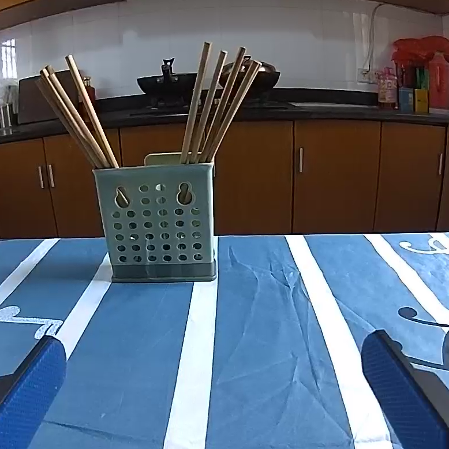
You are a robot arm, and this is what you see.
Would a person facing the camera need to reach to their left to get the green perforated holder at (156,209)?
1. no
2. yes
1. no

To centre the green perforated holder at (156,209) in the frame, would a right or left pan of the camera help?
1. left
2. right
1. left

